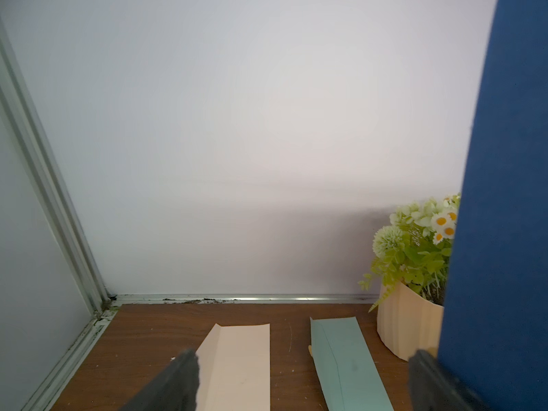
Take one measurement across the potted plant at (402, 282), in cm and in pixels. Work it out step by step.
Actual span ≈ 30.4 cm
Edge pixels: (392, 352), (415, 202)
Apparent span = √((415 - 392)² + (352 - 202)²) = 152 px
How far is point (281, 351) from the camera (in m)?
0.49
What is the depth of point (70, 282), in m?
0.48
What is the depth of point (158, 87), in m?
0.39
